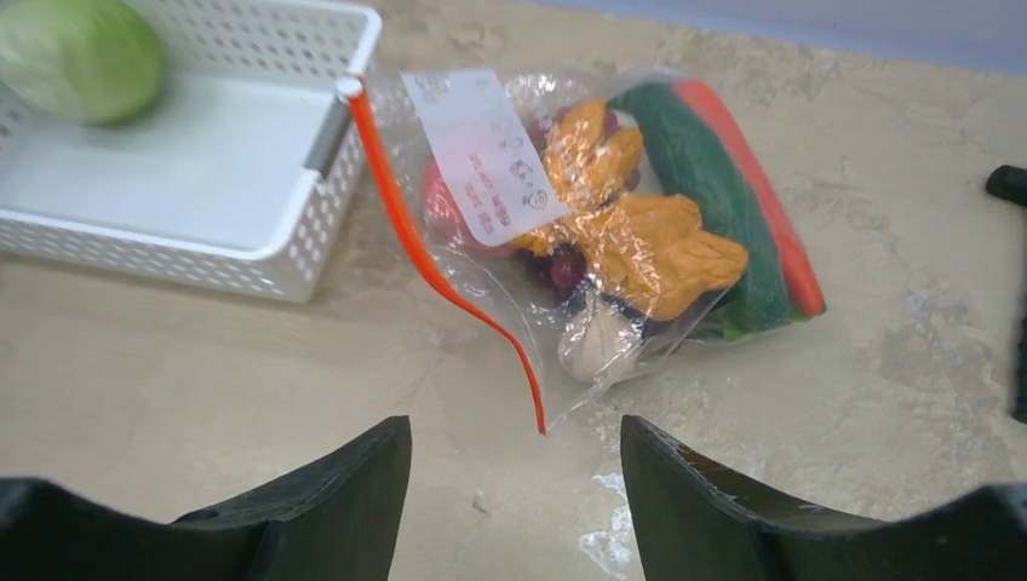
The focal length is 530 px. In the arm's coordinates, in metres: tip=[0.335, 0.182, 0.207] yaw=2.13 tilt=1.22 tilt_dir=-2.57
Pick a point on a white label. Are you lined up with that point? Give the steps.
White label: pixel (486, 156)
Where the gripper would land if lowered vertically: (522, 504)
Error right in the picture ~ -0.017 m
Error up in the picture ~ 0.165 m
Picture right, in the arm's axes = (cos(yaw), sin(yaw)) = (cos(2.13), sin(2.13)) = (-0.531, 0.848)
Picture up, in the arm's axes = (-sin(yaw), cos(yaw)) = (-0.848, -0.531)
Move = error right * picture right + error up * picture up = -0.017 * (-0.531, 0.848) + 0.165 * (-0.848, -0.531) = (-0.131, -0.102) m
Goal = tip + move = (0.335, 0.182) + (-0.131, -0.102) = (0.204, 0.080) m
Length of the move = sqrt((-0.131)**2 + (-0.102)**2) = 0.166 m
Lined up (within 0.02 m)? 0.166 >= 0.02, so no
